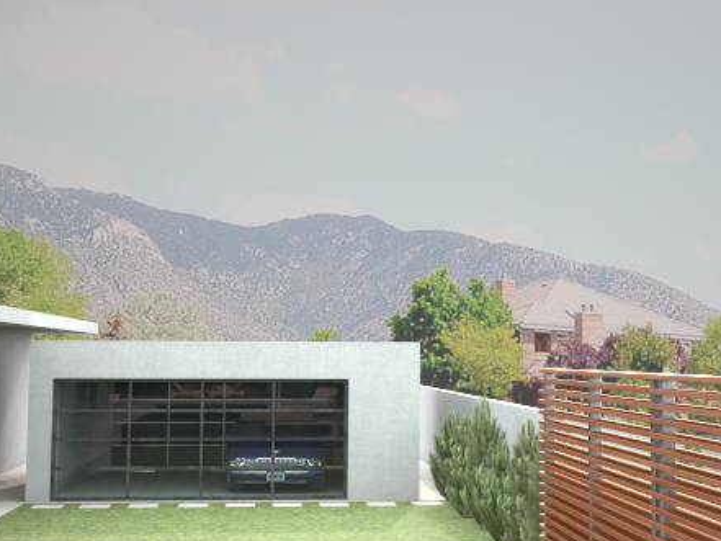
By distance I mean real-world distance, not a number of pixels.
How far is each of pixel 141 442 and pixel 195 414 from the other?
1.04 metres

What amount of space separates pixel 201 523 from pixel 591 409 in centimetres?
1287

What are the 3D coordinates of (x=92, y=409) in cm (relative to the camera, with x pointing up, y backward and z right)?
(-241, -2559, -465)

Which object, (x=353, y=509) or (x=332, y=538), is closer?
(x=332, y=538)

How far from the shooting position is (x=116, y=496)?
83.9 feet

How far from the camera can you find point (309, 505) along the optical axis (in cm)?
2484

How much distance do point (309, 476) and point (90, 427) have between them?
3.91 meters

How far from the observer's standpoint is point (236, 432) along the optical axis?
25737 mm

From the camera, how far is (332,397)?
84.9 ft

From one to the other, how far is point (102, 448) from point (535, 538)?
11790mm

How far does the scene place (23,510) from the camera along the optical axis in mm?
24094

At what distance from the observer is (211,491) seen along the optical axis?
25.7m

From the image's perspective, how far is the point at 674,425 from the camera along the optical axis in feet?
26.2

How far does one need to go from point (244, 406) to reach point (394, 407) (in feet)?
8.71

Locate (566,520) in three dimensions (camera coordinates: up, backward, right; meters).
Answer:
(-1.89, -10.94, 1.56)

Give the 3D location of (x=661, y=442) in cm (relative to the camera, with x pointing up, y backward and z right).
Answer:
(-100, -839, 176)

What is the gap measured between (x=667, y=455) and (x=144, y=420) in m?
18.4

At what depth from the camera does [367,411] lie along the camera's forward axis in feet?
84.5

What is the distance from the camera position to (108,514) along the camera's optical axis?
23520 mm

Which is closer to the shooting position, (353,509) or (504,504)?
(504,504)
